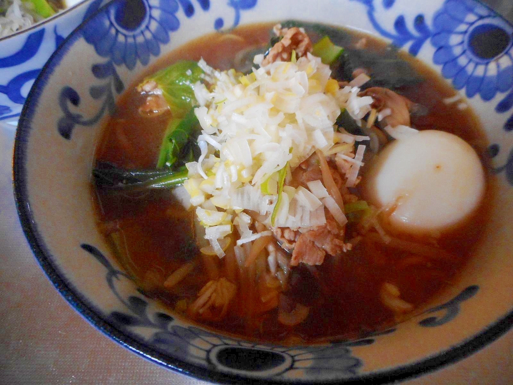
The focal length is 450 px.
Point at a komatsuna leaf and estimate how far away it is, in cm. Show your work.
Location: (177, 85)
Edge pixels: (176, 117), (178, 61)
Apparent size = sqrt((178 - 176)**2 + (117 - 61)**2) = 56 px
Real size ~ 2.5 cm
Depth = focal length * real size / apparent size = 450 * 2.5 / 56 = 20.1 cm
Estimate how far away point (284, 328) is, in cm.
14.6
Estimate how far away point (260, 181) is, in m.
0.15
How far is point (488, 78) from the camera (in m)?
0.18
